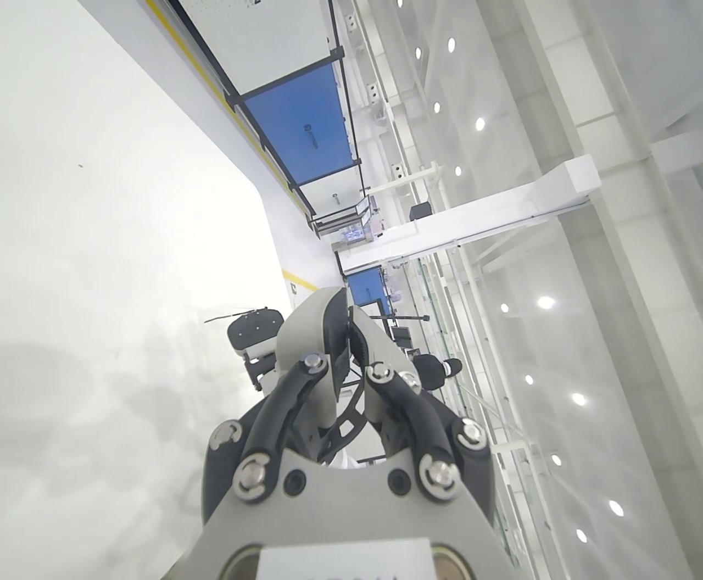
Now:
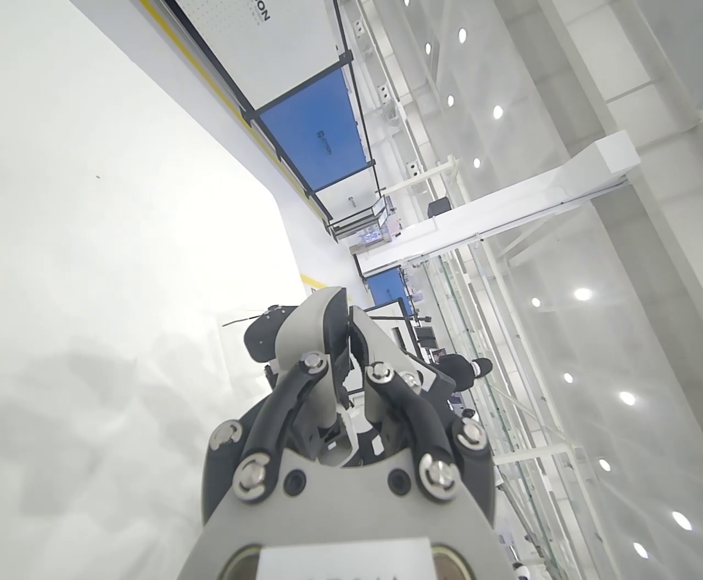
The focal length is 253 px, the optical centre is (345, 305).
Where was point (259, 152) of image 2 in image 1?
[243, 140]
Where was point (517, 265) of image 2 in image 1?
[490, 271]
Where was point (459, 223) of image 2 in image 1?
[439, 228]
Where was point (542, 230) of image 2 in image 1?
[514, 240]
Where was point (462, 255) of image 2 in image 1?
[440, 259]
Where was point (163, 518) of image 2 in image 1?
[142, 509]
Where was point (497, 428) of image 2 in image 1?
hidden
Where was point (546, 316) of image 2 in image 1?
[512, 321]
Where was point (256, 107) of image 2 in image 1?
[241, 93]
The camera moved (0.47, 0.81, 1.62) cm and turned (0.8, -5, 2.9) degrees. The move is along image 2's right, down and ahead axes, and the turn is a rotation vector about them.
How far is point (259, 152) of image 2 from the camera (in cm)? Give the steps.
Match in image 1: (243, 140)
Lens distortion: small
With the camera's turn undone = (243, 140) rotated by (-0.8, 5, -2.9) degrees = (261, 155)
Shift in y = 155 - 152 = 3 px, too small to triangulate
Depth ≈ 218.1 cm
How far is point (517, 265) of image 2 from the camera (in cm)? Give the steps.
Match in image 1: (490, 271)
Lens distortion: small
With the camera's turn undone = (490, 271) rotated by (-0.8, 5, -2.9) degrees = (519, 265)
Shift in x = 519 - 517 = 2 px, too small to triangulate
Depth ≈ 368.7 cm
